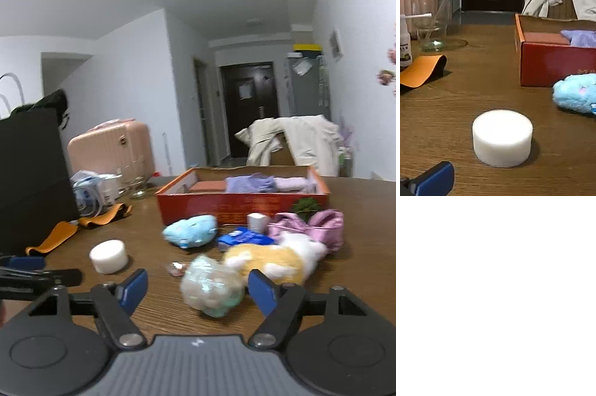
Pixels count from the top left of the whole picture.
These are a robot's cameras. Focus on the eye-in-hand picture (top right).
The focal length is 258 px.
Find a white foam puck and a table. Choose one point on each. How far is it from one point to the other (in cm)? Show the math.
White foam puck: at (502, 137), depth ≈ 23.4 cm
Table: at (480, 91), depth ≈ 37.2 cm
Difference in the image plane ≈ 6.9 cm
Depth difference = 37.2 − 23.4 = 13.8 cm
Distance = √(difference in the image plane² + depth difference²) = √(6.9² + 13.8²) = 15.4 cm
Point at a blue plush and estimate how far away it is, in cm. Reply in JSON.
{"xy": [583, 93], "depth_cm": 32.5}
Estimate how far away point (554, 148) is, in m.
0.274
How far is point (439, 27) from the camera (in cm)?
49.8
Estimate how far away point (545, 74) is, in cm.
38.9
